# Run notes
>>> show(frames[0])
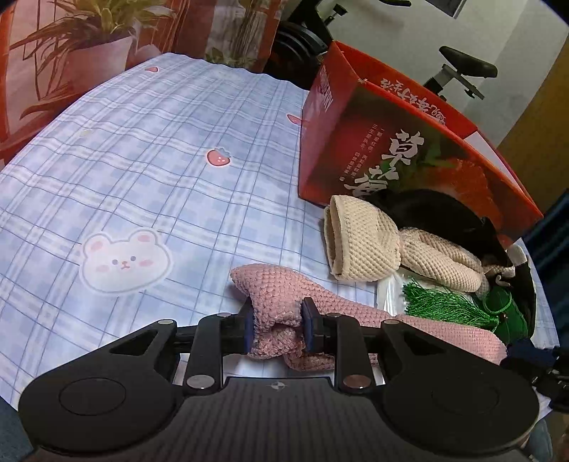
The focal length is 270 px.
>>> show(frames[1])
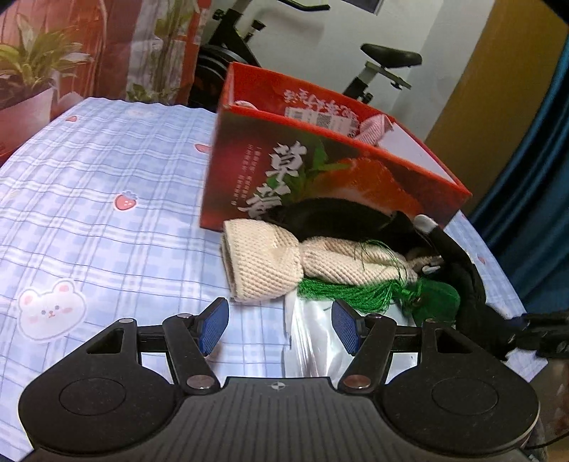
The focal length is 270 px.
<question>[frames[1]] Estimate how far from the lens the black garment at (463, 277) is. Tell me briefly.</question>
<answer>It's 8 inches away.</answer>
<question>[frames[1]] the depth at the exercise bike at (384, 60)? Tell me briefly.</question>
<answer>Roughly 30 inches from the viewpoint.</answer>
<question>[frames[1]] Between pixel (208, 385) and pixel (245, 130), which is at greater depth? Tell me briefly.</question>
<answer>Pixel (245, 130) lies farther out.</answer>
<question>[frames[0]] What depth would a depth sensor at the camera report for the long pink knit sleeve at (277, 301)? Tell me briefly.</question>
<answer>The long pink knit sleeve at (277, 301) sits about 5 inches away.</answer>
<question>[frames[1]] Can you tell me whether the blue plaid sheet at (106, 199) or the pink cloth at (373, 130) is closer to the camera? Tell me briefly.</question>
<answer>Going with the blue plaid sheet.</answer>
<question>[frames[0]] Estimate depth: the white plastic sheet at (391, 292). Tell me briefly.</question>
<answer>I'd estimate 8 inches.</answer>
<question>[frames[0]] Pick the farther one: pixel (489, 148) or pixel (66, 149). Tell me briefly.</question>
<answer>Looks like pixel (489, 148).</answer>
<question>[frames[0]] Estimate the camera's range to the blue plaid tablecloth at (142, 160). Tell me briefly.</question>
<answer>9 inches from the camera.</answer>
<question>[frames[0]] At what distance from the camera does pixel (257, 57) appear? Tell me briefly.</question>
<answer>Around 31 inches.</answer>
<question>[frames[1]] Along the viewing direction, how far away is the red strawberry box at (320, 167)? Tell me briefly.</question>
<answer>Its depth is about 9 inches.</answer>
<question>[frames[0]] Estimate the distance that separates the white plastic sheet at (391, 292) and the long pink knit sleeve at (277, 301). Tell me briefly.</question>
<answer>Best guess: 5 inches.</answer>
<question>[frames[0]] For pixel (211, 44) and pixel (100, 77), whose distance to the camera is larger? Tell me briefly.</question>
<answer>Pixel (211, 44) is farther.</answer>
